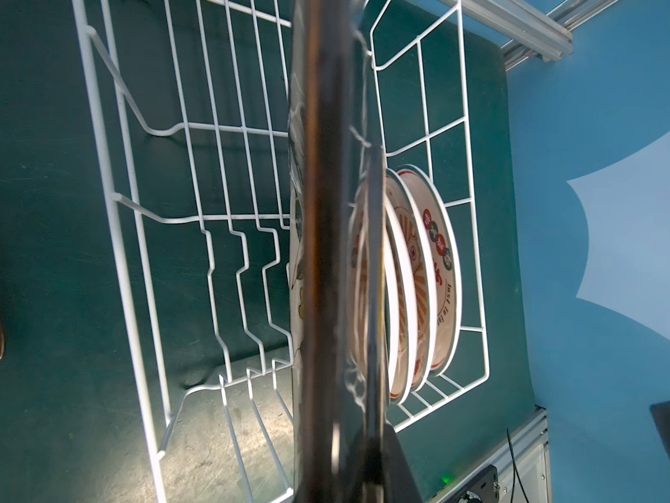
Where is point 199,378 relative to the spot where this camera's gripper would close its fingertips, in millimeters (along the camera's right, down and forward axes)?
(-136, 57, 185)

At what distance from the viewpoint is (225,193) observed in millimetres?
293

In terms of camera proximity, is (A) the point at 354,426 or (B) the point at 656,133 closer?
(A) the point at 354,426

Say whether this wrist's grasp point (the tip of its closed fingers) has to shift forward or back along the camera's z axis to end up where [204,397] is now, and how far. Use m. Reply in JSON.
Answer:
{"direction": "forward", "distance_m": 0.185}

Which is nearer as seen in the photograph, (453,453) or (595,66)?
(453,453)

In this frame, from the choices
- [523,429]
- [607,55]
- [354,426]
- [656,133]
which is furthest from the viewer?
[523,429]

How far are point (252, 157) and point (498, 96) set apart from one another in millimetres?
500

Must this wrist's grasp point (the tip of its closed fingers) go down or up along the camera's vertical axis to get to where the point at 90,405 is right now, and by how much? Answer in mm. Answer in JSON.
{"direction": "down", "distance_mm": 60}

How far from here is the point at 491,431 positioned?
50.0 cm

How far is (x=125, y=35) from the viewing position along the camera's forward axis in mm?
265

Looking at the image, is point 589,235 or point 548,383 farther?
point 548,383

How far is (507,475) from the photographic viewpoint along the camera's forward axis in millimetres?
505

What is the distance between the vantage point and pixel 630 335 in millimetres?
466

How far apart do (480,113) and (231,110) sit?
43.6cm

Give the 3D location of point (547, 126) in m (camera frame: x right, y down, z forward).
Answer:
(0.424, -0.230, 0.556)

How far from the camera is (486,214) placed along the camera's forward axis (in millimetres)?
513

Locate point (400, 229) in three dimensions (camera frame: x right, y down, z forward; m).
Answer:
(0.043, -0.013, 0.185)

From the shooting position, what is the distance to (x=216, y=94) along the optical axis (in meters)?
0.295

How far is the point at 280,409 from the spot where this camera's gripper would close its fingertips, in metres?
0.251

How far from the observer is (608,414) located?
49.5cm

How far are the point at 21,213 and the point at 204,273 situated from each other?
0.419 feet

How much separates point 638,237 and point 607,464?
42.4 cm

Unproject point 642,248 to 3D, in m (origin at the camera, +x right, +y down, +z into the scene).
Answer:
(0.526, -0.006, 0.450)

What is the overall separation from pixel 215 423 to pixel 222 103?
0.295 metres

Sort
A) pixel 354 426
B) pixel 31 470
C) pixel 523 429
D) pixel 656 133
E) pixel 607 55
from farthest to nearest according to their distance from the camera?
pixel 523 429 > pixel 607 55 > pixel 656 133 > pixel 31 470 > pixel 354 426

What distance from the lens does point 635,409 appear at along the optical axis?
46.2cm

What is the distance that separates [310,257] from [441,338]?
15.4cm
